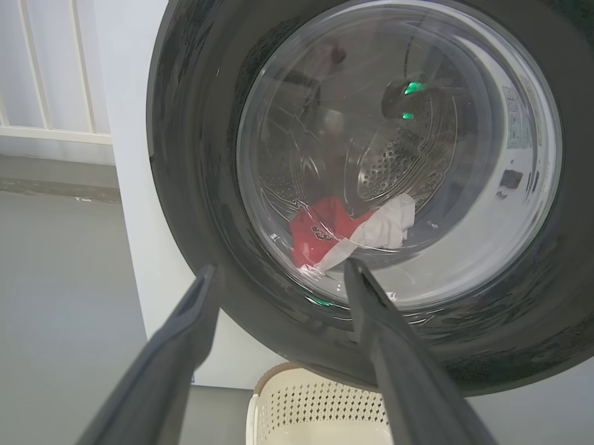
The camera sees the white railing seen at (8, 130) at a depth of 96.2cm.
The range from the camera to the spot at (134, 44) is 27.4cm.
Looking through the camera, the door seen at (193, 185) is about 32.6cm away.
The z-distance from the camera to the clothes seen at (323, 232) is 43.3cm.
